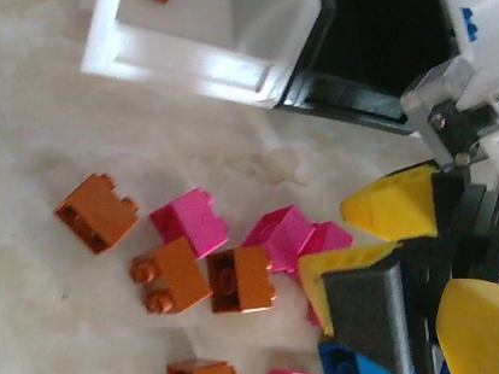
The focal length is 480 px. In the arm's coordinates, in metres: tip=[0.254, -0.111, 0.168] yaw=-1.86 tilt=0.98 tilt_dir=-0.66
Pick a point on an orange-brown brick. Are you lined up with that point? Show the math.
Orange-brown brick: pixel (171, 275)
Spot straight below the gripper: (42, 325)
Error right in the picture ≈ 0.050 m
Error up in the picture ≈ 0.022 m
Picture right, in the arm's axes = (cos(yaw), sin(yaw)) = (cos(-1.86), sin(-1.86)) = (-0.285, -0.958)
Picture up, in the arm's axes = (-sin(yaw), cos(yaw)) = (0.958, -0.285)
Move = error right · picture right + error up · picture up = 0.050 · (-0.285, -0.958) + 0.022 · (0.958, -0.285) = (0.007, -0.054) m
Goal = tip + move = (0.254, -0.111) + (0.007, -0.054) = (0.261, -0.165) m
Distance to move = √(0.007² + (-0.054)²) = 0.054 m
Lined up (within 0.02 m)? 0.054 ≥ 0.02, so no
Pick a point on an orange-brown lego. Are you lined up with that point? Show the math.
Orange-brown lego: pixel (101, 217)
Spot straight below the gripper: (42, 325)
Error right in the picture ≈ 0.014 m
Error up in the picture ≈ 0.046 m
Picture right, in the arm's axes = (cos(yaw), sin(yaw)) = (cos(-1.86), sin(-1.86)) = (-0.285, -0.958)
Picture up, in the arm's axes = (-sin(yaw), cos(yaw)) = (0.958, -0.285)
Move = error right · picture right + error up · picture up = 0.014 · (-0.285, -0.958) + 0.046 · (0.958, -0.285) = (0.040, -0.027) m
Goal = tip + move = (0.254, -0.111) + (0.040, -0.027) = (0.294, -0.138) m
Distance to move = √(0.040² + (-0.027)²) = 0.048 m
Lined up (within 0.02 m)? 0.048 ≥ 0.02, so no
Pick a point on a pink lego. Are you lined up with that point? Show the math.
Pink lego: pixel (189, 217)
Spot straight below the gripper: (42, 325)
Error right in the picture ≈ 0.059 m
Error up in the picture ≈ 0.051 m
Picture right, in the arm's axes = (cos(yaw), sin(yaw)) = (cos(-1.86), sin(-1.86)) = (-0.285, -0.958)
Picture up, in the arm's axes = (-sin(yaw), cos(yaw)) = (0.958, -0.285)
Move = error right · picture right + error up · picture up = 0.059 · (-0.285, -0.958) + 0.051 · (0.958, -0.285) = (0.032, -0.071) m
Goal = tip + move = (0.254, -0.111) + (0.032, -0.071) = (0.286, -0.182) m
Distance to move = √(0.032² + (-0.071)²) = 0.078 m
Lined up (within 0.02 m)? 0.078 ≥ 0.02, so no
